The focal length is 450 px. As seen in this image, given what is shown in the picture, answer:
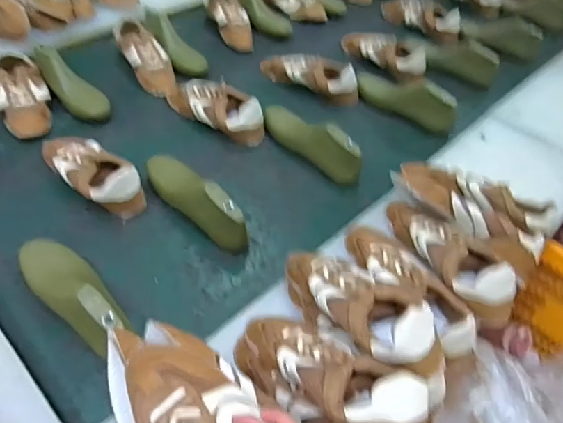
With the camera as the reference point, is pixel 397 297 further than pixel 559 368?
No

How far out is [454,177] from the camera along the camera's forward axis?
2.469ft

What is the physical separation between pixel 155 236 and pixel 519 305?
0.843 meters

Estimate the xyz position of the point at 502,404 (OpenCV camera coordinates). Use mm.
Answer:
(366, 322, 769)

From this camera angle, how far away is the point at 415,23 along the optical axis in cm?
138.4

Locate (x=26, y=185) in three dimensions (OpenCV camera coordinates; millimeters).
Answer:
(-471, -48, 808)

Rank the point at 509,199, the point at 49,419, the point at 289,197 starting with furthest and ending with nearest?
the point at 289,197 → the point at 509,199 → the point at 49,419

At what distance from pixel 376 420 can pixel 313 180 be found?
54.9 centimetres

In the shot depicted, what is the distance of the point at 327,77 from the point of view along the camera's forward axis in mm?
1059

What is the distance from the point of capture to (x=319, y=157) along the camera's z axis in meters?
0.891

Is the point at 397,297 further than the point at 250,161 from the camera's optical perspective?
No

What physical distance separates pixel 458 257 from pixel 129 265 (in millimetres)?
505

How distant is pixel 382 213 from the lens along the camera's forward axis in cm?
78.5

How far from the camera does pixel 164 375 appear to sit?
0.447 m

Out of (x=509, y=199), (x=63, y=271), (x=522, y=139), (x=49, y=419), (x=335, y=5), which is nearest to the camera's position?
(x=49, y=419)

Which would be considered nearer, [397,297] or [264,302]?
[397,297]

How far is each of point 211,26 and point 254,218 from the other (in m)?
0.725

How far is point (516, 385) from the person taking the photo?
83.6 cm

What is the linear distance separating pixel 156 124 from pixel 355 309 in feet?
2.088

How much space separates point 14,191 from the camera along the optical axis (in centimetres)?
79.4

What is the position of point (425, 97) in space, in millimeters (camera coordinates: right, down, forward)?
(314, -248, 1006)

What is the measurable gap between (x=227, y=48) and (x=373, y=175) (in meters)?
0.584

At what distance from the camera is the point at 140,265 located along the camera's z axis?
72.9cm
